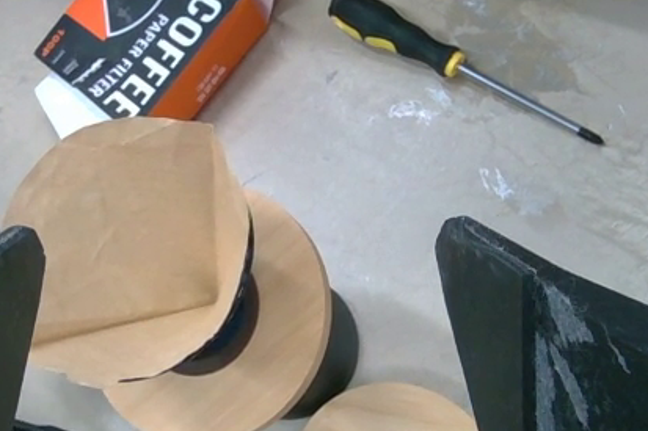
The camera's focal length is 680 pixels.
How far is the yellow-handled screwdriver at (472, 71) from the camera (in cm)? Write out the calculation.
Real span ≈ 19.2 cm
Endpoints: (331, 1), (596, 133)
Span in pixels = √((596 - 331)² + (133 - 1)²) = 296 px
Distance = focal length · real span / span in pixels = 680 · 19.2 / 296 = 44.1 cm
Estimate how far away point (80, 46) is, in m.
0.52
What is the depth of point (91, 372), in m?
0.23
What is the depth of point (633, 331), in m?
0.08
